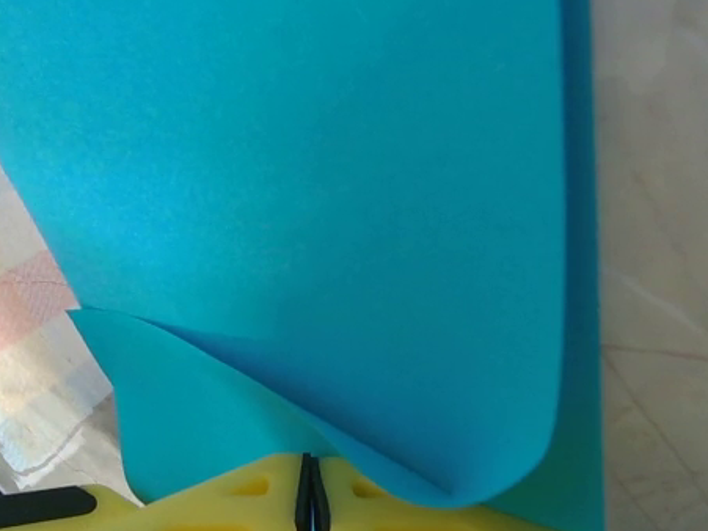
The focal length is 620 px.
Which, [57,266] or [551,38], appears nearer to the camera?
[551,38]

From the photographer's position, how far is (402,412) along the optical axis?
71 mm

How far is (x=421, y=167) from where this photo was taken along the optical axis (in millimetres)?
52

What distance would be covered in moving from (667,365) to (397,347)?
0.026 m

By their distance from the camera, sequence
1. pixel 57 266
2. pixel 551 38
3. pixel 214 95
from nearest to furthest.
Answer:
1. pixel 551 38
2. pixel 214 95
3. pixel 57 266

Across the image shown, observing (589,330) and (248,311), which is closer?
(589,330)

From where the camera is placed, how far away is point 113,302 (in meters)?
0.105

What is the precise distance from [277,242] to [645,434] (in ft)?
0.132

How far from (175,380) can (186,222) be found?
0.038 meters

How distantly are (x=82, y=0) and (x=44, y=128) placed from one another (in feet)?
0.090

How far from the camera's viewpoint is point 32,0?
0.072 metres

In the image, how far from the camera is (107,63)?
70mm

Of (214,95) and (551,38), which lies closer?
(551,38)

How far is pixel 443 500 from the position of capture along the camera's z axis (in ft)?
0.238

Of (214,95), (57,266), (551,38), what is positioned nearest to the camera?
(551,38)

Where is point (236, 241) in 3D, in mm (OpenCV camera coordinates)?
(-14, -3, 74)

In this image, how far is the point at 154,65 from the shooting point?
0.065 metres

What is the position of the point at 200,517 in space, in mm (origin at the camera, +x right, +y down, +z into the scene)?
(-18, 29, 69)

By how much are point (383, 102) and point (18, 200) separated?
9.1cm

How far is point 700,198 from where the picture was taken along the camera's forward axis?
41mm

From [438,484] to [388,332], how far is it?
2.3 cm

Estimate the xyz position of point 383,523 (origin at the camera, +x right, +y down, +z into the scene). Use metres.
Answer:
(0.003, 0.029, 0.069)

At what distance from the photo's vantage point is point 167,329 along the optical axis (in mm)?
98
